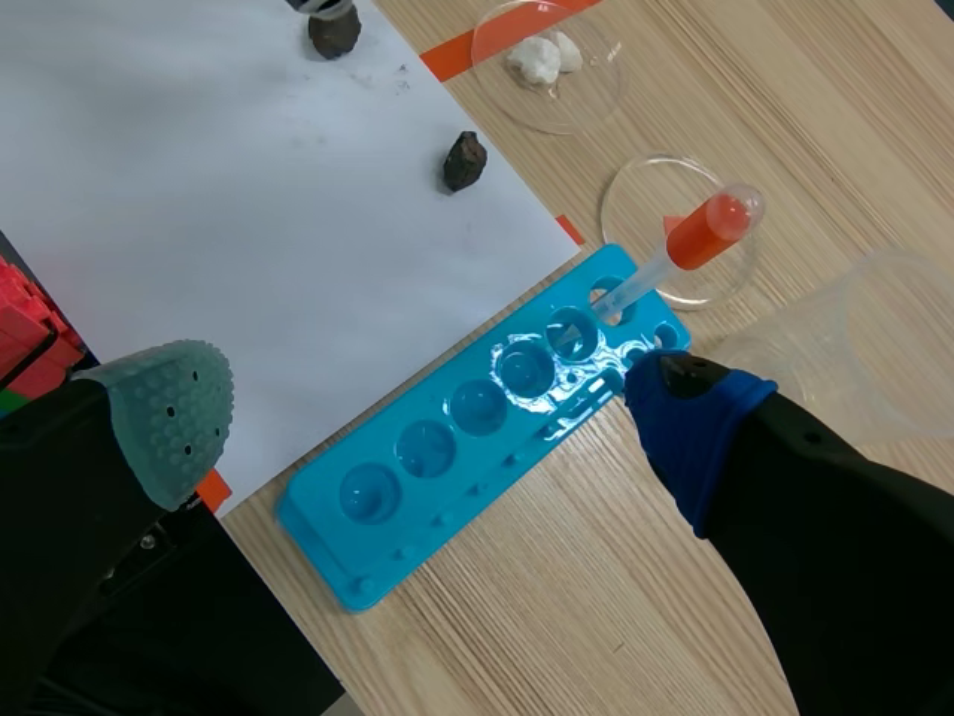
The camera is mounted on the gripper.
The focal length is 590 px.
The length of the blue rack is about 5.6 inches.
The scene depth at the blue rack is 7.8 inches.
